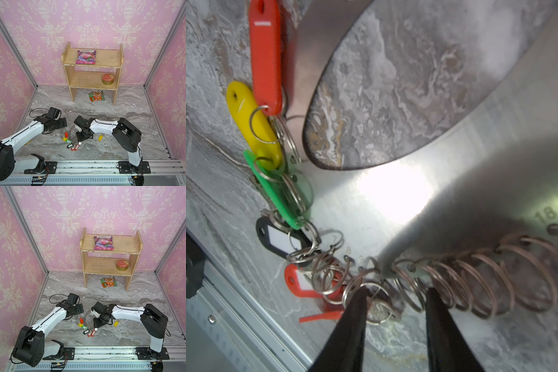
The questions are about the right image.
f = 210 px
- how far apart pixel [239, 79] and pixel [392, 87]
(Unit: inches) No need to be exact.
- 4 in
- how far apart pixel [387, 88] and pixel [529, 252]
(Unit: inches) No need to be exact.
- 3 in
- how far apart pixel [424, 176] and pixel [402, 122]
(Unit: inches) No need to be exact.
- 1 in
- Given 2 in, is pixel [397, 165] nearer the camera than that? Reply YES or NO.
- NO
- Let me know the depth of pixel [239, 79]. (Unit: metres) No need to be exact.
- 0.12 m
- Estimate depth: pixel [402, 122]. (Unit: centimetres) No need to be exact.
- 8 cm
